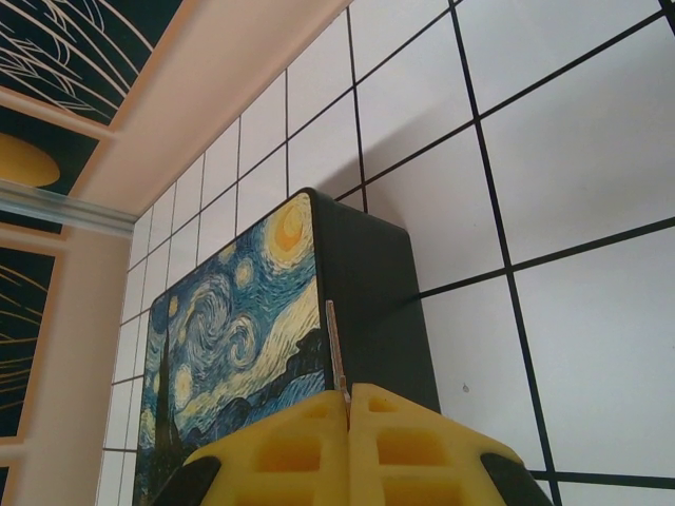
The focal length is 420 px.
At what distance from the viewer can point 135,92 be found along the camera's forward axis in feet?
1.79

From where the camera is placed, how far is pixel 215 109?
57.3 cm

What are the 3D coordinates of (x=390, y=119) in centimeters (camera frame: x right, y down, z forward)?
(4.1, -10.6, 31.9)

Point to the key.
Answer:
(333,357)

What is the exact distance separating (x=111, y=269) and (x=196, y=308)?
60.5 cm

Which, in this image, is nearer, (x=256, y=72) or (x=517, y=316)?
(x=517, y=316)

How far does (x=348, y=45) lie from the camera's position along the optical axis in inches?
15.10

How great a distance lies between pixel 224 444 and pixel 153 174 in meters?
0.74

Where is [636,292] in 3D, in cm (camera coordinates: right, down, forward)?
(13.0, 1.5, 17.9)

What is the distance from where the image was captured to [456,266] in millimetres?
250

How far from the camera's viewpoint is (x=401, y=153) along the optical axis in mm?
304

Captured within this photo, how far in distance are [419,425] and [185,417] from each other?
0.26 meters

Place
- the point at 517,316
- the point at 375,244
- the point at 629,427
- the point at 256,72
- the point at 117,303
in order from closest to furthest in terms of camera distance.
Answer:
the point at 629,427 < the point at 517,316 < the point at 375,244 < the point at 256,72 < the point at 117,303

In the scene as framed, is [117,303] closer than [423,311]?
No

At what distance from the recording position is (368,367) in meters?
0.21

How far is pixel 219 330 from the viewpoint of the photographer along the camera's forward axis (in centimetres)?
27.7

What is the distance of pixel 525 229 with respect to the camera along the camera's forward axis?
8.75 inches

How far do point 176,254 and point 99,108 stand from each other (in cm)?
22.6
